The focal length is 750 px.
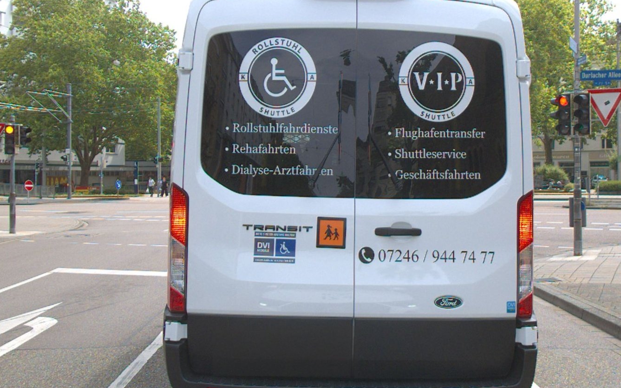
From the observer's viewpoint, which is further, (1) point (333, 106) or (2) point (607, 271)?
(2) point (607, 271)

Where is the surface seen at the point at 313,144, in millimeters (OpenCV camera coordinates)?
(14, -249, 3930)

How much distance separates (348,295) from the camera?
3729 millimetres

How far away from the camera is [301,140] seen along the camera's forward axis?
12.4 feet

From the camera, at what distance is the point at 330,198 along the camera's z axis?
379cm

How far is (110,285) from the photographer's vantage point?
11.3 m

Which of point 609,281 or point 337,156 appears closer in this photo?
point 337,156

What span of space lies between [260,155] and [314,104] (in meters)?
0.37

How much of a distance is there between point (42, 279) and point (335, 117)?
32.5 feet

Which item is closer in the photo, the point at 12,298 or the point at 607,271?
the point at 12,298

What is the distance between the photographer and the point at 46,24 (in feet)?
247

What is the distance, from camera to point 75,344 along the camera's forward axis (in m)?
7.08

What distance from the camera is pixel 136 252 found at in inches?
645

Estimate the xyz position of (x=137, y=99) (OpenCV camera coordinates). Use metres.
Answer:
(-17.74, -9.26, 77.21)

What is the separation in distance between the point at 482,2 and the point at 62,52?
74.0 metres

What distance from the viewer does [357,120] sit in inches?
148

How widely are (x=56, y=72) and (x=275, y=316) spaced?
72.1m

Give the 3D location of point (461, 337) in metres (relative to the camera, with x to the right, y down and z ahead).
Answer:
(0.75, 0.68, 3.71)

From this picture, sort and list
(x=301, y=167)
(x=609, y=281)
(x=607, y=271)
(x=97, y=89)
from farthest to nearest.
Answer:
(x=97, y=89), (x=607, y=271), (x=609, y=281), (x=301, y=167)

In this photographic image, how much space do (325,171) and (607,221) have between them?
2178 cm

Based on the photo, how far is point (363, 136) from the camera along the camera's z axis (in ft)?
12.4

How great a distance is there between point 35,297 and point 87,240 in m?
9.62

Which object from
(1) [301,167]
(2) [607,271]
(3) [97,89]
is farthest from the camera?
(3) [97,89]
